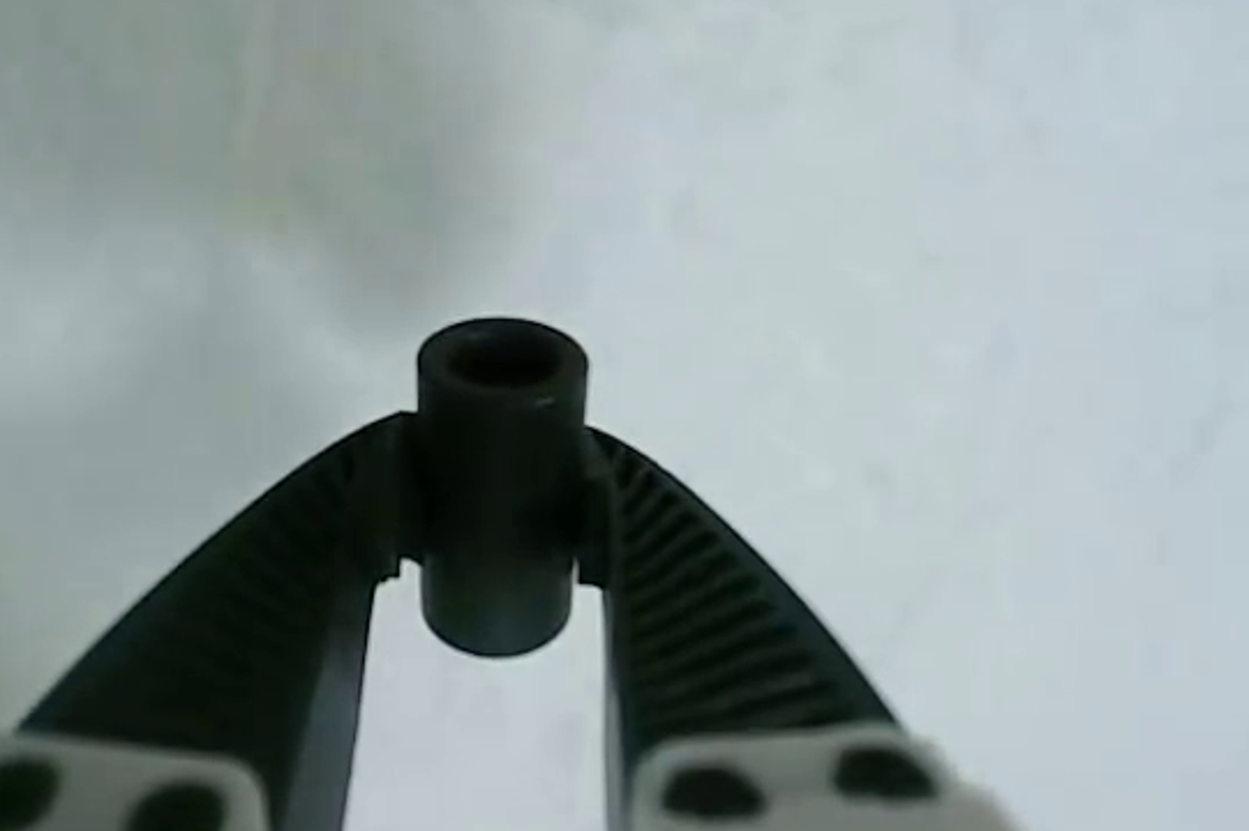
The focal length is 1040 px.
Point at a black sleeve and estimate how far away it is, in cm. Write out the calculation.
Location: (504, 529)
Edge pixels: (508, 657), (513, 320)
Span in pixels = √((513 - 508)² + (657 - 320)²) = 337 px
Actual span ≈ 4.1 cm
Depth = focal length · actual span / span in pixels = 1040 · 4.1 / 337 = 12.7 cm
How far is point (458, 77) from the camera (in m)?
0.151
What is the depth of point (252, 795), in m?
0.071
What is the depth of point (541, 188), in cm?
15.6
